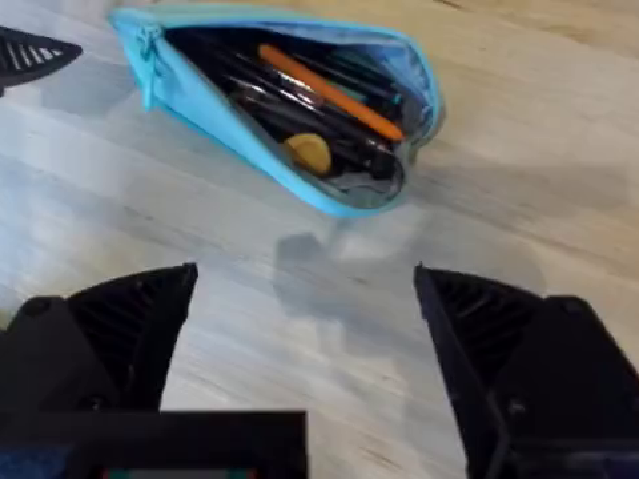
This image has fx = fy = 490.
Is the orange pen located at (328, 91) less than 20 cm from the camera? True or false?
false

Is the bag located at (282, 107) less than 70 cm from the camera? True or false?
true

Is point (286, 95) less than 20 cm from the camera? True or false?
false

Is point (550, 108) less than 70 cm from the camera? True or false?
true

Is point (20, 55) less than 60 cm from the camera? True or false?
true

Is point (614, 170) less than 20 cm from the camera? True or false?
false

